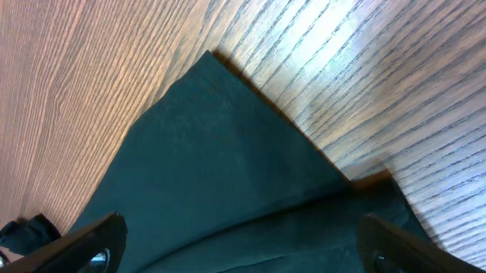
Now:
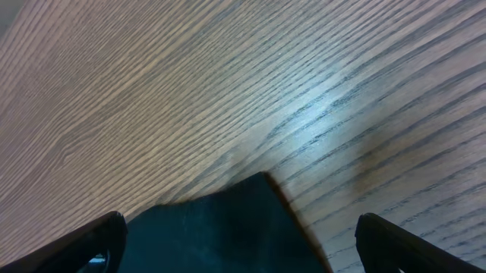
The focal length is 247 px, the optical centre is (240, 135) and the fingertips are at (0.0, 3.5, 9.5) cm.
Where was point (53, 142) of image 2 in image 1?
[45, 97]
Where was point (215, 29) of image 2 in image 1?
out of view
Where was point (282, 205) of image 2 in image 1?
[237, 76]
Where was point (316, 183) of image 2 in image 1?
[257, 43]
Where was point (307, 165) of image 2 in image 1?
[247, 29]
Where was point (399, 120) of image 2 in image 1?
out of view
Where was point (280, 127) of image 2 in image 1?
[213, 2]
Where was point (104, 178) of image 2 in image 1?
[95, 112]
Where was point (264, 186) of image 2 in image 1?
[216, 63]
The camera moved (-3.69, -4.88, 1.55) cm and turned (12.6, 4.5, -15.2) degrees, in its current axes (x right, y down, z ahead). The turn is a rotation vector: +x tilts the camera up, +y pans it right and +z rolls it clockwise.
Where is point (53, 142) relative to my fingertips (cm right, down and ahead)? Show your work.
Same point in image 1: (45, 97)
Lens distortion: small
With the camera's turn undone = (45, 97) rotated by (-12.6, -4.5, 15.2) degrees = (29, 96)
Disparity in y = 96 − 142 = -46 px
Pixels from centre = 96 − 135 = -39 px
Depth = (focal length × move down − pixels from centre × move ahead) / disparity = (247 × (-4.88) − (-39) × 1.55) / (-46) = (-1205.36 − (-60.45)) / (-46) = -1144.91 / (-46) = 24.9 cm
Right of the camera ≈ -19.1 cm
Down from the camera ≈ 0.7 cm
From the fingertips = (right, down, depth) − fingertips = (-19.1, 0.7, 24.9) − (0.0, 3.5, 9.5) = (-19.1, -2.8, 15.4) cm
Between the fingers? no
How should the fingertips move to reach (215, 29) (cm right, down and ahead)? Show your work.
Same point in image 1: out of view, so can't triangulate
Estimated depth ≈ 17.5 cm
Right of the camera = (x − centre x) × depth / focal length = (215 − 240) × 17.5 / 247 = -1.8 cm
Down from the camera = (y − centre y) × depth / focal length = (29 − 135) × 17.5 / 247 = -7.5 cm
From the fingertips = (right, down, depth) − fingertips = (-1.8, -7.5, 17.5) − (0.0, 3.5, 9.5) = (-1.8, -11.0, 8.0) cm
Between the fingers? no
